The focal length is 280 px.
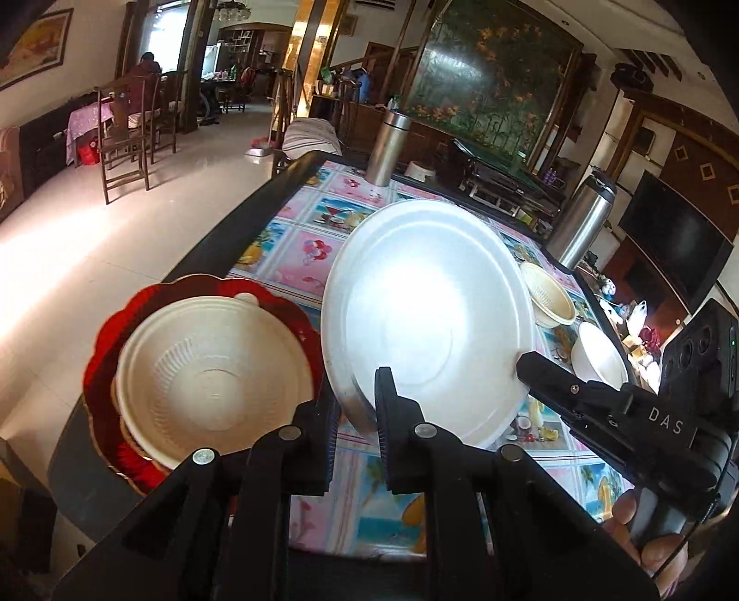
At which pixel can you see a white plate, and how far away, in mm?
(430,315), 177 mm

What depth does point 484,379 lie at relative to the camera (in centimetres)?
16.8

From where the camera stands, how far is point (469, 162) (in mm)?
1750

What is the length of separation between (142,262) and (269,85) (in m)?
5.558

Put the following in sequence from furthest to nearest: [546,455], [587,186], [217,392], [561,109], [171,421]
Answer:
[561,109] > [587,186] > [546,455] > [217,392] > [171,421]

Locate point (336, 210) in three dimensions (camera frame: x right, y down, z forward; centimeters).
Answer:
(-3.5, -16.7, 49.5)

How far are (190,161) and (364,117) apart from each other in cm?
186.5

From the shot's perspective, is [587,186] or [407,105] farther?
[407,105]

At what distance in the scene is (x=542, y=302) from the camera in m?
0.473

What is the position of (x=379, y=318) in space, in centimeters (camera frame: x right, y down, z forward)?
(1.4, 0.9, 16.1)

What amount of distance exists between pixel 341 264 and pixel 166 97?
10.721ft

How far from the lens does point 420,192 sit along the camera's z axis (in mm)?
694

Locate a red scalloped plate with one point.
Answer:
[109,352]

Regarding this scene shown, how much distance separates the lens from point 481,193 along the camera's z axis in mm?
2092

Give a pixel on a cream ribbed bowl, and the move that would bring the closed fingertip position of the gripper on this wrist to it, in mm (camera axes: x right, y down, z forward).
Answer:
(208, 375), offset (-110, 19, 59)

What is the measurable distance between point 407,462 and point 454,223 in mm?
135

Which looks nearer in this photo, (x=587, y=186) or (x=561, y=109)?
(x=587, y=186)

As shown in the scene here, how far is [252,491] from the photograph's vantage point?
0.175ft

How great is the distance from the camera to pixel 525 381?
0.491 feet

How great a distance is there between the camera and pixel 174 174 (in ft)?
6.543
